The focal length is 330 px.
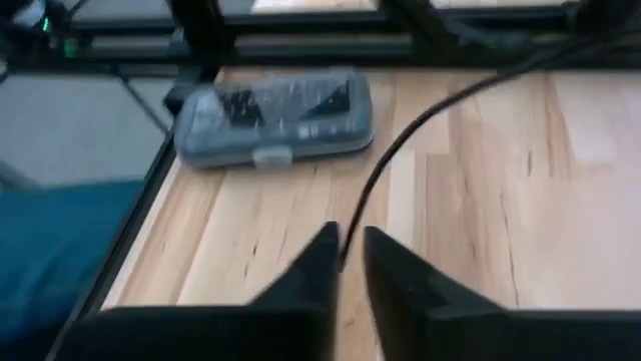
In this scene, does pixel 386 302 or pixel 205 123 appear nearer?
pixel 386 302

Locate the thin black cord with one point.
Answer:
(418, 121)

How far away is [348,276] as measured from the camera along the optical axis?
20.8 cm

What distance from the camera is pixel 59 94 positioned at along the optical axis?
61.82 inches

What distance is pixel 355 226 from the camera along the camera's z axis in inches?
8.84

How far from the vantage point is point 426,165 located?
0.244 m

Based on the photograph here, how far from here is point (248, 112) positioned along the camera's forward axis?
0.259m

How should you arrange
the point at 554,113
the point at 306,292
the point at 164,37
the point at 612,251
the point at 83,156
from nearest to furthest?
the point at 306,292 < the point at 612,251 < the point at 554,113 < the point at 164,37 < the point at 83,156

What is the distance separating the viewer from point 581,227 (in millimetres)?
205

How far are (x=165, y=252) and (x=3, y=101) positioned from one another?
6.745 ft

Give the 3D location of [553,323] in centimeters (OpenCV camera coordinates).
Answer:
(2.5, 1.6, 3.5)

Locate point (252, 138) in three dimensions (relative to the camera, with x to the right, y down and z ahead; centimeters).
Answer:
(-5.2, -3.2, 24.4)

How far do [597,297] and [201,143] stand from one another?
27.5cm

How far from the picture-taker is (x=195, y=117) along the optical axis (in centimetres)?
26.1

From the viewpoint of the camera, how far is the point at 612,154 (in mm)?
230

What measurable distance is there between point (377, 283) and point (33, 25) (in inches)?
18.85

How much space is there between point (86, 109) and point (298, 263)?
5.938 ft

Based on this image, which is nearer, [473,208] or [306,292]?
[306,292]
